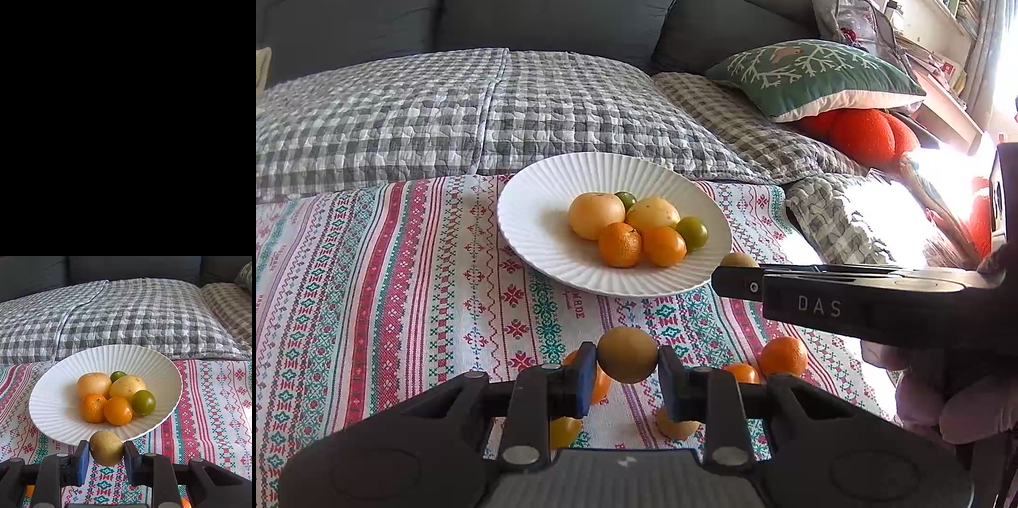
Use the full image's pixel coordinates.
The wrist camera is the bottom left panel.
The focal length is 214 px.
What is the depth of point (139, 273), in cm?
71.6
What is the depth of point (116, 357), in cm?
35.5
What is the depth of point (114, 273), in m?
0.75
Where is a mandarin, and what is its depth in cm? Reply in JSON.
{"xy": [92, 408], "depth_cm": 26.2}
